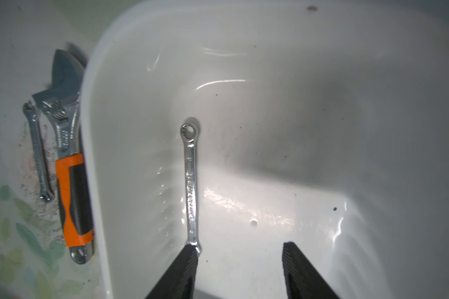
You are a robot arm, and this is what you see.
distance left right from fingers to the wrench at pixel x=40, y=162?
Just about 212 mm left.
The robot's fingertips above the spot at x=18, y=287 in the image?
Yes.
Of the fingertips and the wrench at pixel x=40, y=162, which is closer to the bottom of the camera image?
The fingertips are closer to the bottom edge than the wrench at pixel x=40, y=162.
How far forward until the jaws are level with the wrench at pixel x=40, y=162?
About 96 mm.
